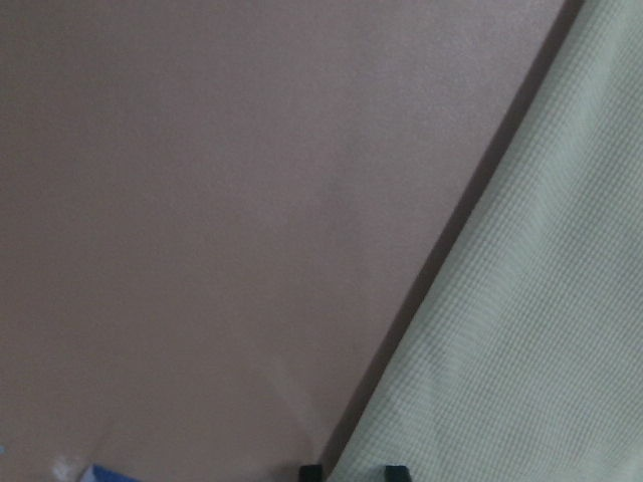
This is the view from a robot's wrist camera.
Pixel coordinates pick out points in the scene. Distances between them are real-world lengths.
A straight line from the spot at pixel (365, 228) to the spot at pixel (269, 306) would be 3.7 centimeters long.
The range from the camera to the spot at pixel (435, 164) is 14.7 centimeters.
Ranking the spot at pixel (352, 420) and the spot at pixel (291, 17) by depth, the farther comes out as the spot at pixel (352, 420).
The range from the camera to the spot at pixel (206, 337) is 13.3 centimeters.
Seen from the camera, the spot at pixel (11, 313) lies at a depth of 11.6 centimeters.
